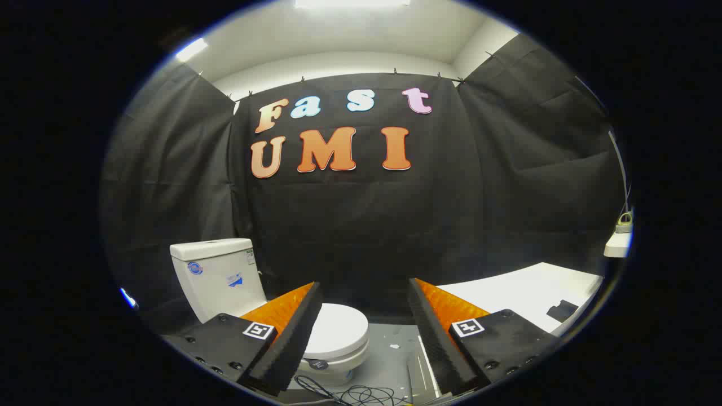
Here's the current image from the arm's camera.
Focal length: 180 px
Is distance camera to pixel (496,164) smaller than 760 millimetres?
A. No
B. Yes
A
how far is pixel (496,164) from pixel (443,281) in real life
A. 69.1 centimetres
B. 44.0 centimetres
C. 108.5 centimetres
C
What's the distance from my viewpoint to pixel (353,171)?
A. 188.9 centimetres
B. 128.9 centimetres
B
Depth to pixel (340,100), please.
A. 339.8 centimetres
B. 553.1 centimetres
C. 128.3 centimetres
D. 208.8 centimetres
C
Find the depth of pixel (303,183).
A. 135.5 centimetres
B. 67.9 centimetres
A
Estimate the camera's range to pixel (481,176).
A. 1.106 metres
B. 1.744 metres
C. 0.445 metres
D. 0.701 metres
A
